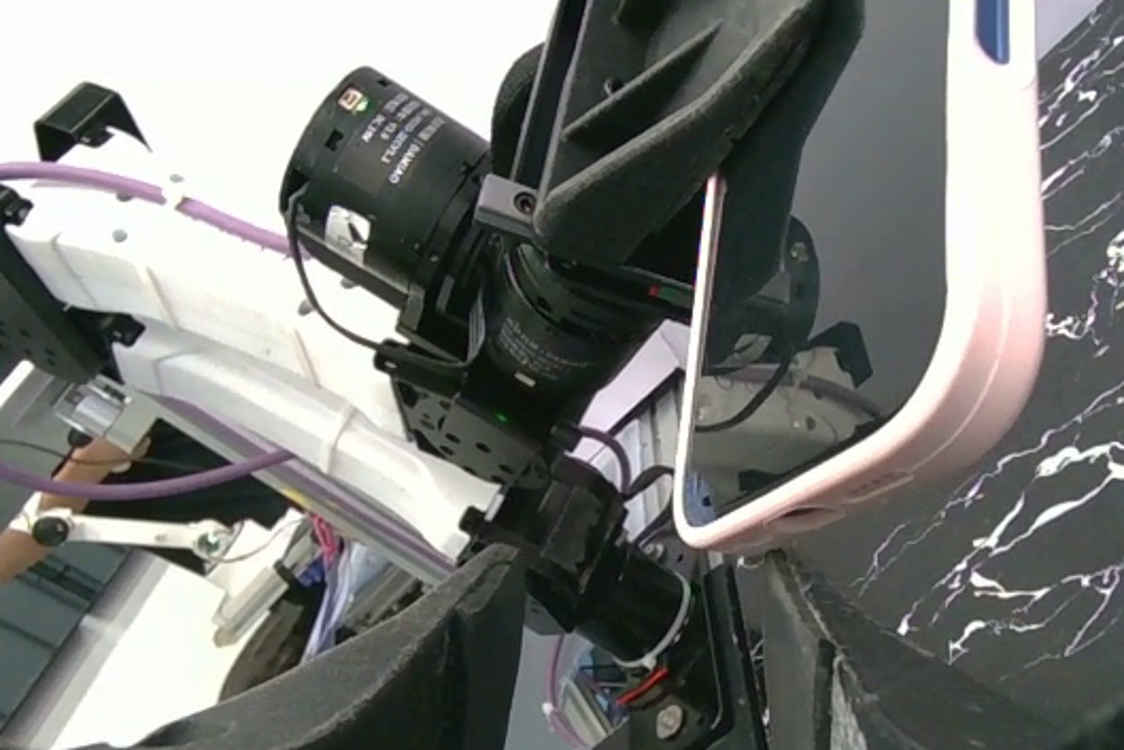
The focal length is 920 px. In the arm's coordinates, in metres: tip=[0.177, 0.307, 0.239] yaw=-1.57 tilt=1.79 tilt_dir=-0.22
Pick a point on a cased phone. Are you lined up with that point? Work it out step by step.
Cased phone: at (910, 258)
Where the gripper would land if lowered vertically: below the picture
Gap right in the picture ≈ 0.064 m
Gap up in the picture ≈ -0.024 m, ignoring height (the point only appears above the landing spot because of the viewpoint)
Picture right, in the arm's axes = (cos(yaw), sin(yaw)) = (cos(-1.57), sin(-1.57)) = (0.001, -1.000)
Picture up, in the arm's axes = (-sin(yaw), cos(yaw)) = (1.000, 0.001)
Move = gap right × picture right + gap up × picture up = 0.064 × (0.001, -1.000) + (-0.024) × (1.000, 0.001) = (-0.024, -0.064) m
New position = tip + move = (0.177, 0.307) + (-0.024, -0.064) = (0.153, 0.243) m
Length of the move = √((-0.024)² + (-0.064)²) = 0.068 m
Lined up (within 0.02 m)? 0.068 ≥ 0.02, so no
